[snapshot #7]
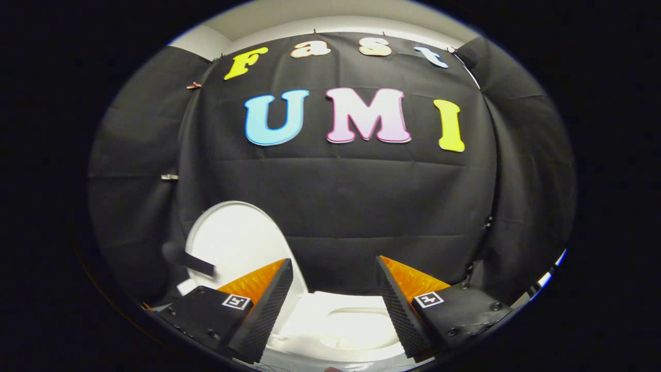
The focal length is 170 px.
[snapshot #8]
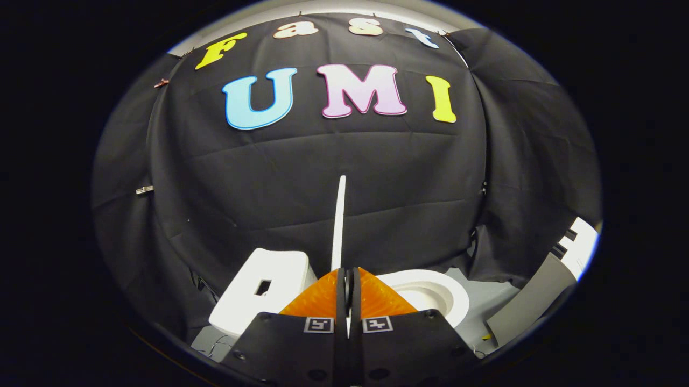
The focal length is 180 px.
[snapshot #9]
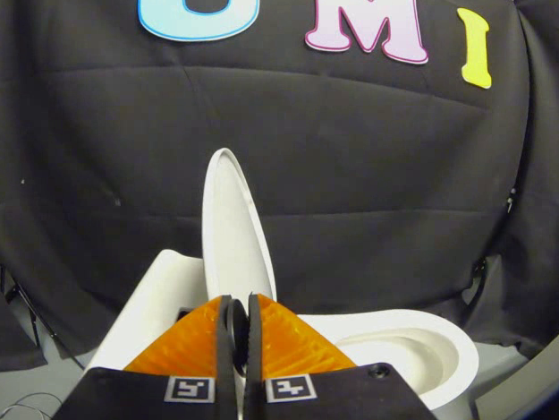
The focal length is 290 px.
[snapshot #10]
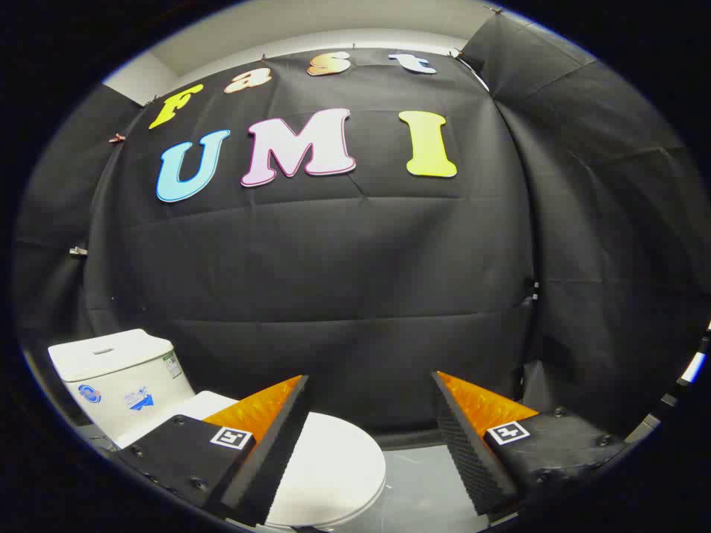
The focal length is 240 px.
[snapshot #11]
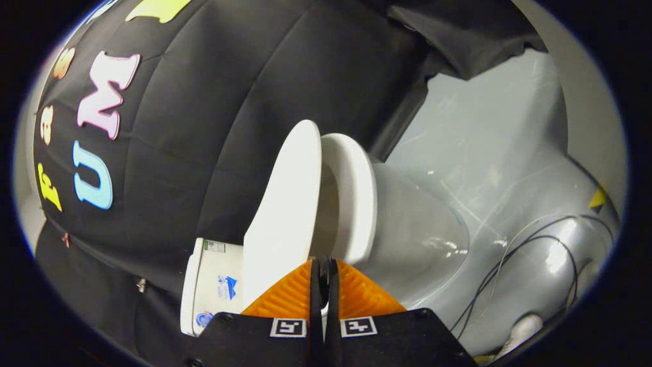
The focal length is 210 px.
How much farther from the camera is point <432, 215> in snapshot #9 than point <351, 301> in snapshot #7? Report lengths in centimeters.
39.1 cm

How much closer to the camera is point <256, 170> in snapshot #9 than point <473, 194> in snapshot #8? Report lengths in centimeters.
17.7 cm

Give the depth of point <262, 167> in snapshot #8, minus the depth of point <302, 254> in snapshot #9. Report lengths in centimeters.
-19.1 cm

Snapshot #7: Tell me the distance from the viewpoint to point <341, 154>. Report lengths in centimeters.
69.0 cm

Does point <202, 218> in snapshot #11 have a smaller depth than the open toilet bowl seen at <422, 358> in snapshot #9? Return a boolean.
false

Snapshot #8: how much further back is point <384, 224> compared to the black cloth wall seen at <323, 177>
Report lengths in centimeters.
11.6 cm

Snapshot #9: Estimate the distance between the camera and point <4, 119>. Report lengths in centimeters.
47.5 cm

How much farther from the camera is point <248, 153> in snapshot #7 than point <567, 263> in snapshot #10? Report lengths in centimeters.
17.8 cm

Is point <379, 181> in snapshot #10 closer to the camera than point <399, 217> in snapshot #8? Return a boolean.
true

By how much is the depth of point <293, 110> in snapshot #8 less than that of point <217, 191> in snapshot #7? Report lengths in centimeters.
15.6 cm

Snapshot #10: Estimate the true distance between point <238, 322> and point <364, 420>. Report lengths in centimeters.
54.1 cm

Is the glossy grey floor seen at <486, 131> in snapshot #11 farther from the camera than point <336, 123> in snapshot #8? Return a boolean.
false

